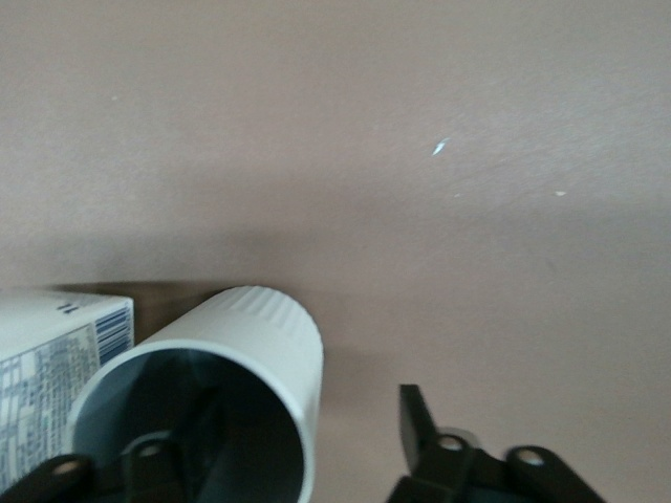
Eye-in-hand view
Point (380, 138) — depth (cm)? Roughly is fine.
21 centimeters
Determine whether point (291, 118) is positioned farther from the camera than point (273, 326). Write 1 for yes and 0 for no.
1
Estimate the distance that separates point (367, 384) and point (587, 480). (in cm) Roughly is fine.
13 centimeters
